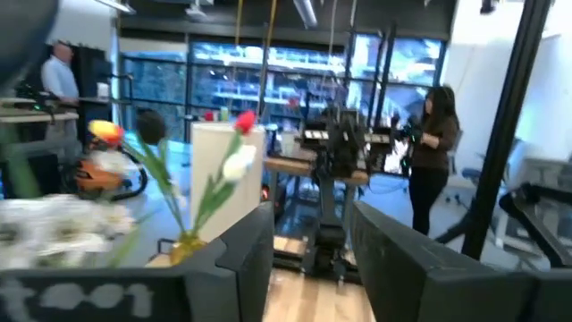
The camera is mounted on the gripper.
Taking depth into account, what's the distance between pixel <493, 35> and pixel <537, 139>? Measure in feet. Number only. 5.0
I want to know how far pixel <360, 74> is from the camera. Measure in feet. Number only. 14.3
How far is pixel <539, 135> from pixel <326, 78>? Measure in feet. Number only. 9.3
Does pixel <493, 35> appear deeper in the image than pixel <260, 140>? Yes.
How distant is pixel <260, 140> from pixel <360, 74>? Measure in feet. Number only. 13.5
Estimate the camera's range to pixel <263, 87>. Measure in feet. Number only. 15.0
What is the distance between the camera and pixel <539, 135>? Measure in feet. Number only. 11.7
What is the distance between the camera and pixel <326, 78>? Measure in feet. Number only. 14.6
